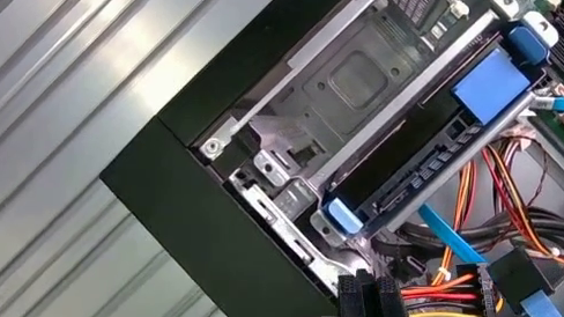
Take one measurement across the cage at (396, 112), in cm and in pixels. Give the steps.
Physical size ≈ 8.2 cm
Edges: (318, 29), (447, 166)
Size in the image = √((447 - 318)² + (166 - 29)²) = 188 px
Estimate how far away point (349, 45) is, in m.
0.35
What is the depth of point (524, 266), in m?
0.14
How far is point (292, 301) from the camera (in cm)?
18.1
